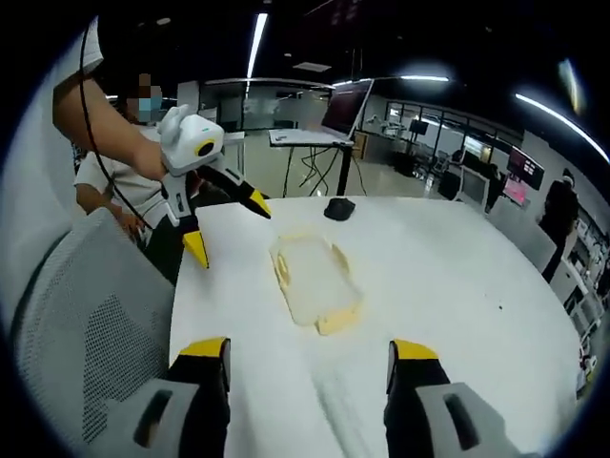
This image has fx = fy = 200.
> Please report the distance between the lens and the point at (457, 184).
A: 748 millimeters B: 1778 millimeters C: 1153 millimeters D: 2740 millimeters
D
> Determine the additional camera distance of the point at (294, 144) over the point at (251, 294).
A: 143 millimeters B: 282 millimeters
B
> Find the depth of the container at (315, 281).
A: 304 millimeters B: 434 millimeters C: 149 millimeters D: 213 millimeters
A
> Which object lies further away from the lens, the point at (370, 112) or the tabletop at (457, 277)?
A: the point at (370, 112) B: the tabletop at (457, 277)
A
